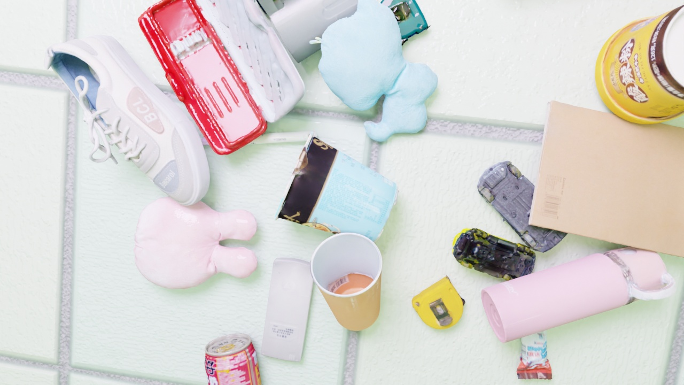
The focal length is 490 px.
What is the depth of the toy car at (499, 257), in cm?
59.9
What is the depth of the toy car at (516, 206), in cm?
58.5
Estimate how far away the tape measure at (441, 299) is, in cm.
61.6
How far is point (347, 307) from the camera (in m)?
0.53
